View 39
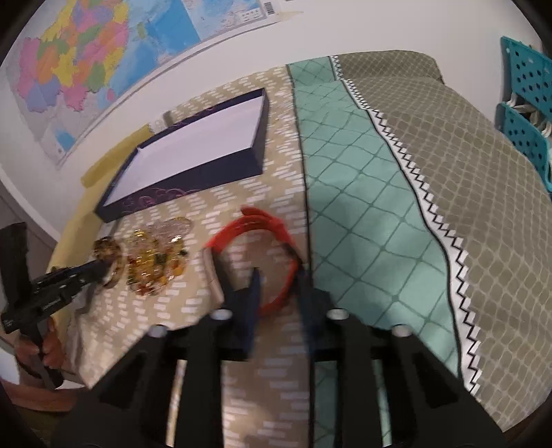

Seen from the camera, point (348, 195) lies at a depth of 15.4 cm.
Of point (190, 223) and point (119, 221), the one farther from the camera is point (119, 221).
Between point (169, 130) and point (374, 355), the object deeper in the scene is point (169, 130).
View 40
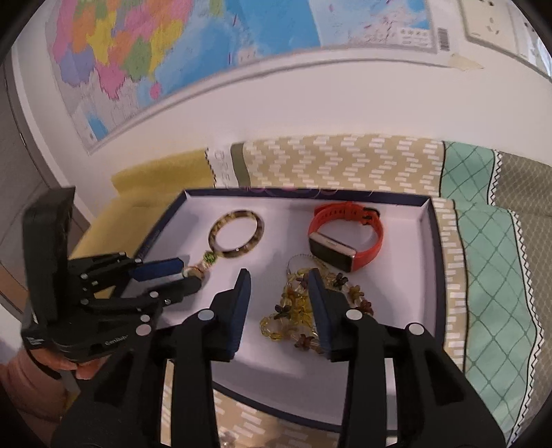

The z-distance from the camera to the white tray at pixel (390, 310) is 13.1 cm.
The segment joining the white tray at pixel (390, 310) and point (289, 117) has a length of 24.8 cm.
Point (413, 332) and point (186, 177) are 39.3 cm apart.
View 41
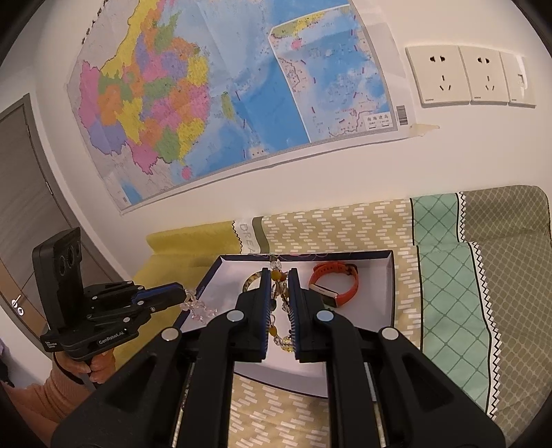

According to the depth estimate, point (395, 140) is 25.4 cm from the camera.
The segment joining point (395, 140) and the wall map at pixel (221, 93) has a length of 28.0 cm.
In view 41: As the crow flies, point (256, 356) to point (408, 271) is 24.7 cm.
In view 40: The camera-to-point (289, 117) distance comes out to 25.5 cm.
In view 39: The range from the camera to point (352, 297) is 10.7 cm.
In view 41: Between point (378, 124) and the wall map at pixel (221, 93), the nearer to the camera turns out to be point (378, 124).
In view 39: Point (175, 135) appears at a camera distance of 34.6 cm.
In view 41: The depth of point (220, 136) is 34.6 cm.
